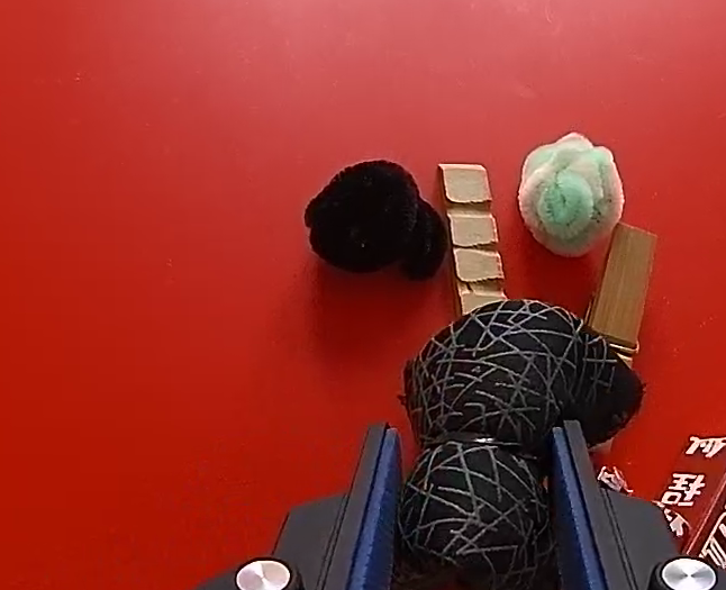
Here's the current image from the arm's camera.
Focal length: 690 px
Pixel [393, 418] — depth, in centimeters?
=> 15.3 centimeters.
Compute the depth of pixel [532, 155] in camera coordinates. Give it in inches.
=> 7.0 inches.
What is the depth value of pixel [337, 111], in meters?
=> 0.190 meters.
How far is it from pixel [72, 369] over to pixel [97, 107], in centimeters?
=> 7.8 centimeters.
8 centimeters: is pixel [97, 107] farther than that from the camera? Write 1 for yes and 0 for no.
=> 1
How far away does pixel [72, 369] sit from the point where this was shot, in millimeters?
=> 152 millimeters.
